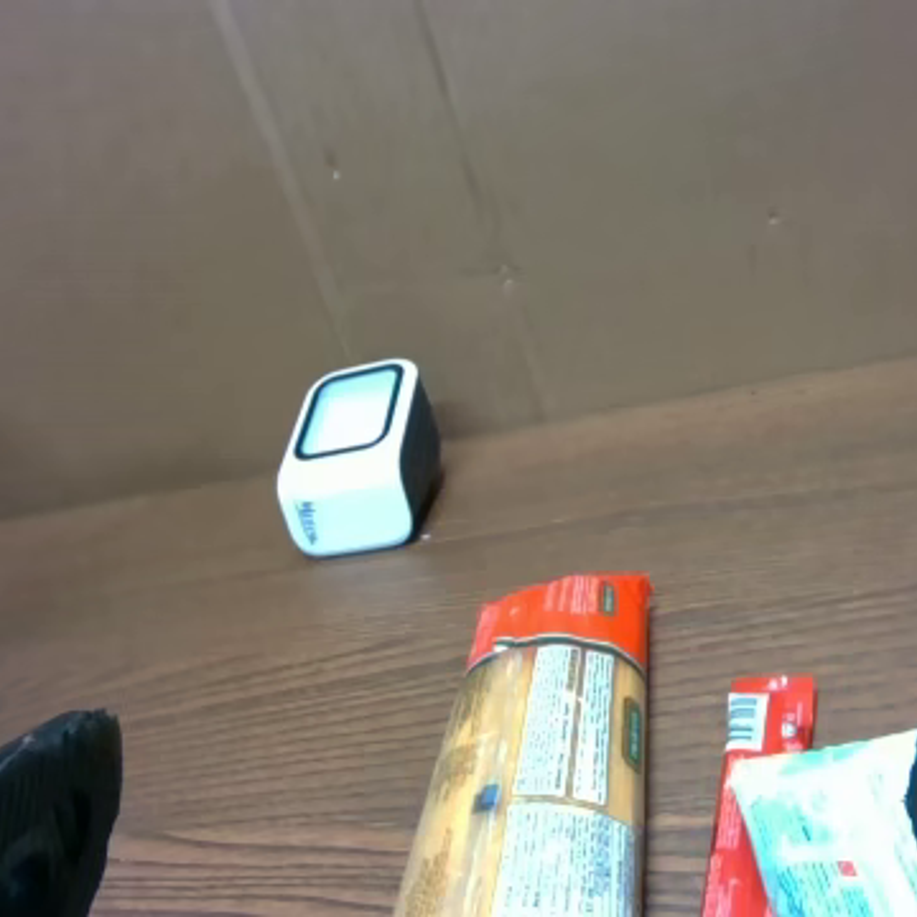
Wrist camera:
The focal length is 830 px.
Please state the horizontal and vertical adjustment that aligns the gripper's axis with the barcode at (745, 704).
3.4 inches to the right; 6.0 inches down
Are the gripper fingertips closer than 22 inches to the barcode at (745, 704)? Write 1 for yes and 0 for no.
1
